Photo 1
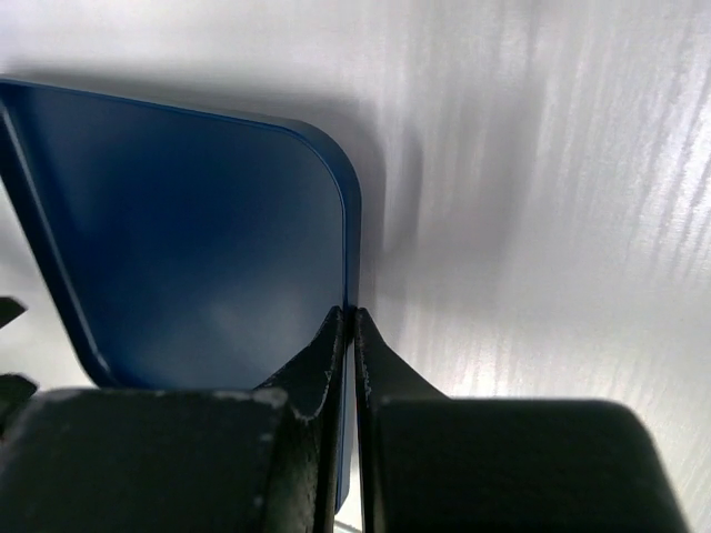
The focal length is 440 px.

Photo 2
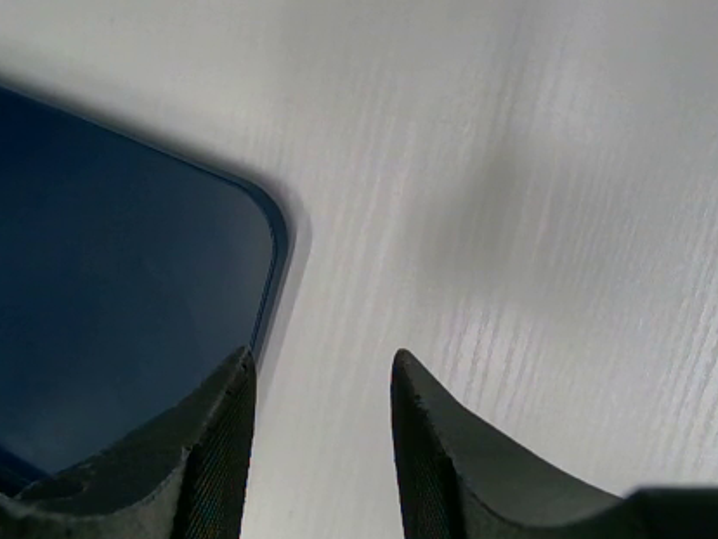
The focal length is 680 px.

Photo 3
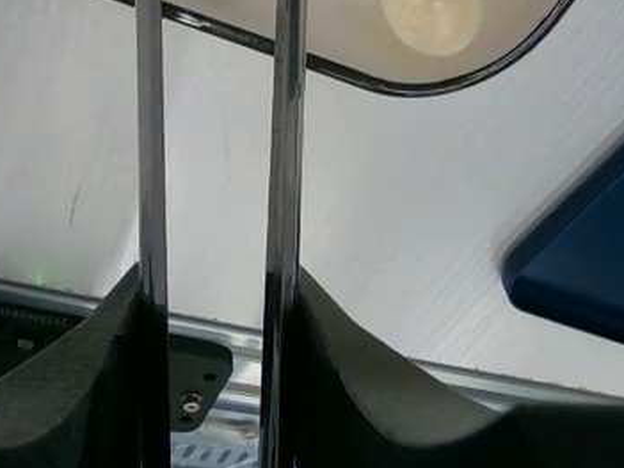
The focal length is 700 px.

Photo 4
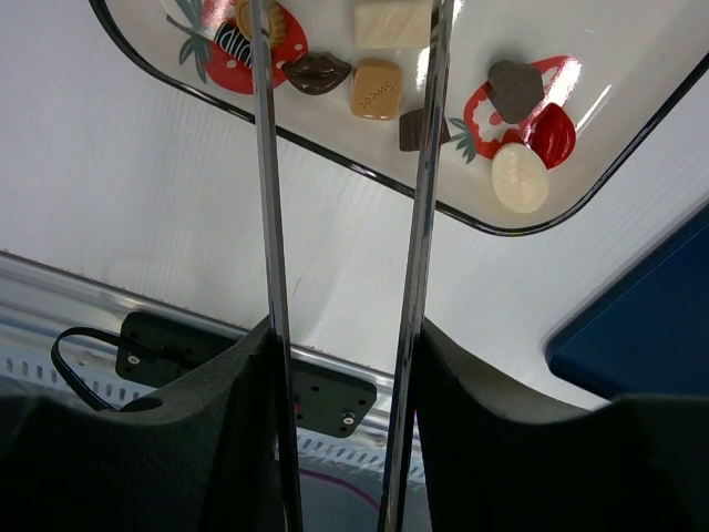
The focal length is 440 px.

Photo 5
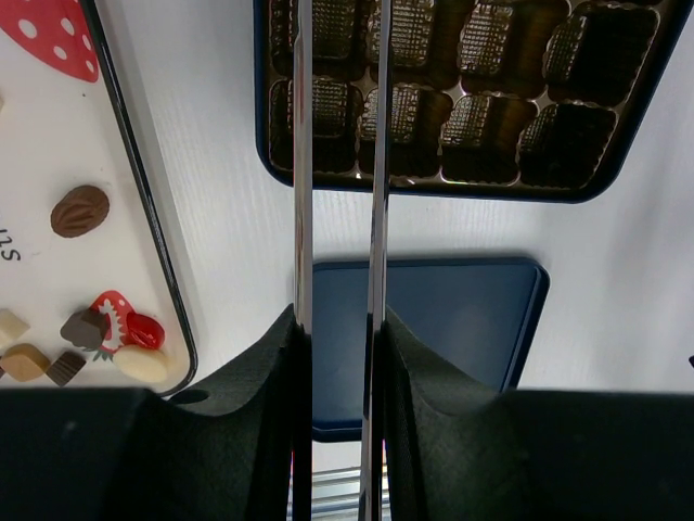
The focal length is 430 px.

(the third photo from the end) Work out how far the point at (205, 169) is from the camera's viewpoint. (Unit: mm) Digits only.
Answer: 265
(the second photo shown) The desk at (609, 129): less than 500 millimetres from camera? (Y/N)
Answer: Y.
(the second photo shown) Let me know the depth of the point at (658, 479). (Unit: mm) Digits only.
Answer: 215
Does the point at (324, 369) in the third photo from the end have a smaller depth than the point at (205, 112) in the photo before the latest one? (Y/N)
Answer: Y.
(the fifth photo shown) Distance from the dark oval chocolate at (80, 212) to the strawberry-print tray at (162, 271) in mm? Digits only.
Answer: 61
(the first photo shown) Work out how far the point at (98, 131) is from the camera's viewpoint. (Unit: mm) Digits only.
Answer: 180
